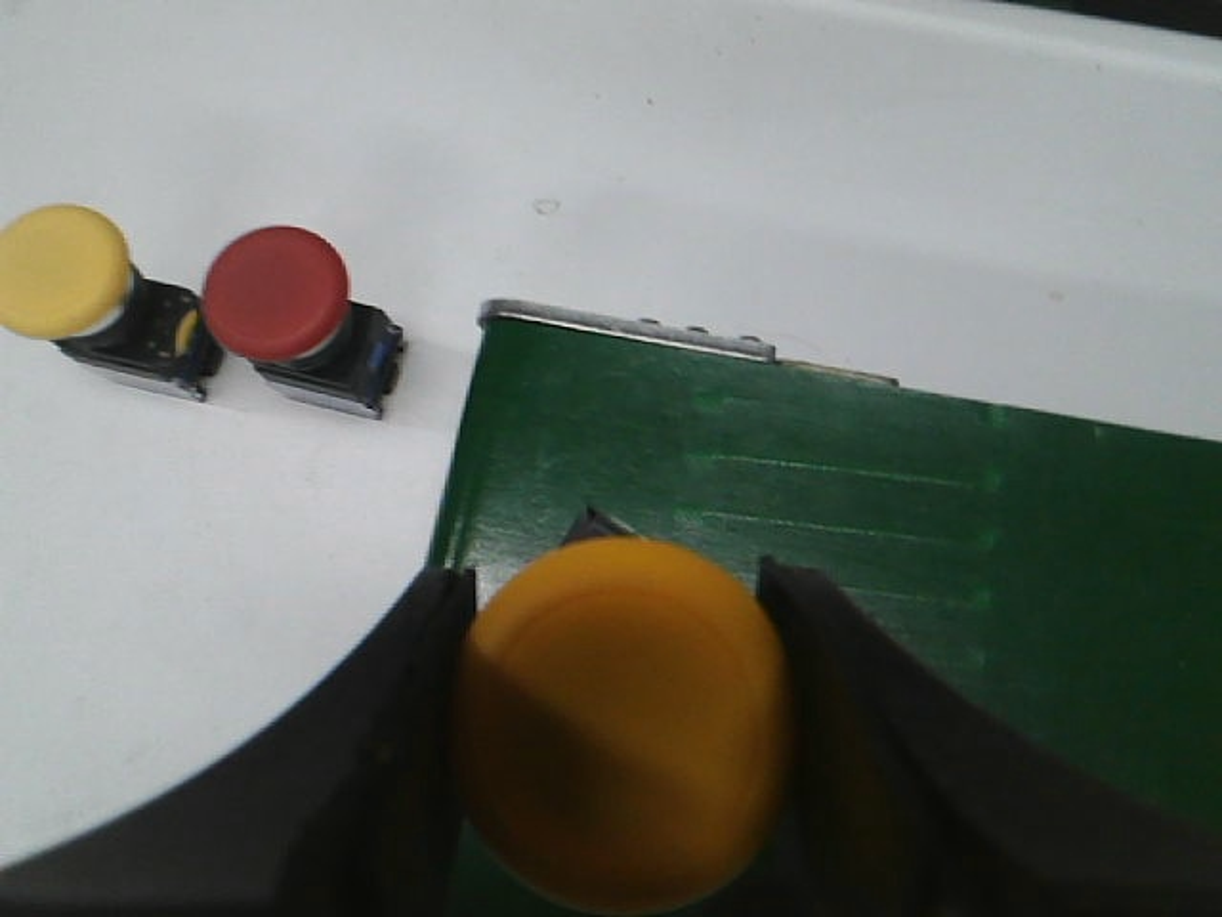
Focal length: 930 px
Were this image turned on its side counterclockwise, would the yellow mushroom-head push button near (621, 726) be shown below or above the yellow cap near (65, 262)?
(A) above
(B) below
(A) above
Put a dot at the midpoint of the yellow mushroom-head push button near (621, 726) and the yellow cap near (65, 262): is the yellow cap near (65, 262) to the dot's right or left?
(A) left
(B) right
(A) left
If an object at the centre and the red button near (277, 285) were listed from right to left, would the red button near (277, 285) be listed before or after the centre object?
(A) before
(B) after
(B) after
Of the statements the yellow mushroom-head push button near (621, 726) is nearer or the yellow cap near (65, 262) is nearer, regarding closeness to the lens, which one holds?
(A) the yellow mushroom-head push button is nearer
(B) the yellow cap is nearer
(A) the yellow mushroom-head push button is nearer
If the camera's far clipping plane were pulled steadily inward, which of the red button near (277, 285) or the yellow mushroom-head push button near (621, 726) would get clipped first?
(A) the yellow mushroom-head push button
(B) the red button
(B) the red button
